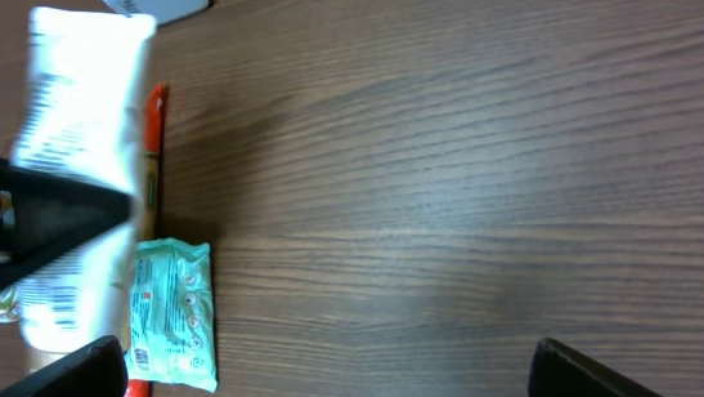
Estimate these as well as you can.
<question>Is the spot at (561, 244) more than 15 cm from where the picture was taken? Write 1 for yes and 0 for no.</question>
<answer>1</answer>
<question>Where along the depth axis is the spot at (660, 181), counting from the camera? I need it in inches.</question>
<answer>Roughly 11.4 in from the viewpoint.</answer>
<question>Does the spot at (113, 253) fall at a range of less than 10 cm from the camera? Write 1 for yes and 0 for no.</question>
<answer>0</answer>
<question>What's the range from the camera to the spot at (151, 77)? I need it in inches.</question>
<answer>Maybe 15.9 in.</answer>
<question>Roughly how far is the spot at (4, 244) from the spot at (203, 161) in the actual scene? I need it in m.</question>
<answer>It's about 0.212 m.</answer>
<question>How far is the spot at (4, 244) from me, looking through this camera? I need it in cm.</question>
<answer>Its depth is about 17.6 cm.</answer>
